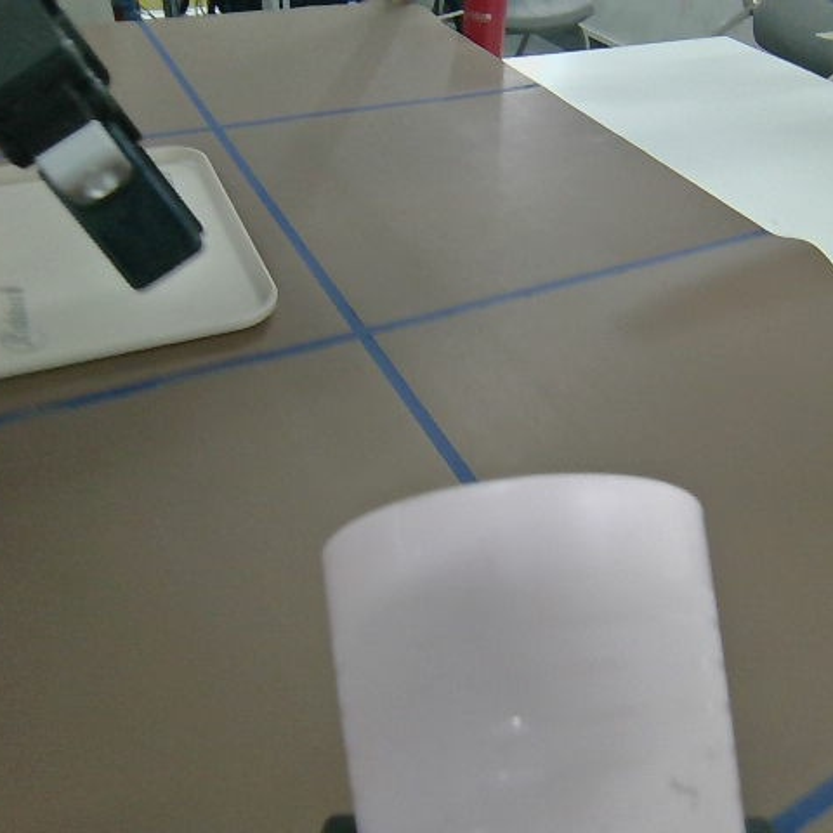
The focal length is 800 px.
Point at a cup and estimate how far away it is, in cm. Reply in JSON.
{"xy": [528, 646], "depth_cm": 11.8}
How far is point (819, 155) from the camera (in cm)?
115.5
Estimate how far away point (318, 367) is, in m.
0.547
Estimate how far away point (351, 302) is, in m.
0.607
